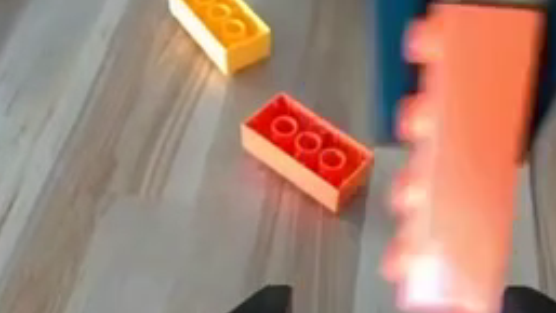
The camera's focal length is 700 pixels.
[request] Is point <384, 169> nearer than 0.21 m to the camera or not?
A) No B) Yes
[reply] A)
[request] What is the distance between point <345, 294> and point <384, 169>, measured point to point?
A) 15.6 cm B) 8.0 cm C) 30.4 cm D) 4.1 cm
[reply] B)
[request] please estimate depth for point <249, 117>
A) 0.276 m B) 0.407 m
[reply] B)
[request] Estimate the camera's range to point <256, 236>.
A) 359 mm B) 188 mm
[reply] A)
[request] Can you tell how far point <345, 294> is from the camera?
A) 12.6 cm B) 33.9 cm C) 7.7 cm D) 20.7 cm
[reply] B)
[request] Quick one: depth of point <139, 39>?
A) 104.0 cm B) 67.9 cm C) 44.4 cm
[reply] C)
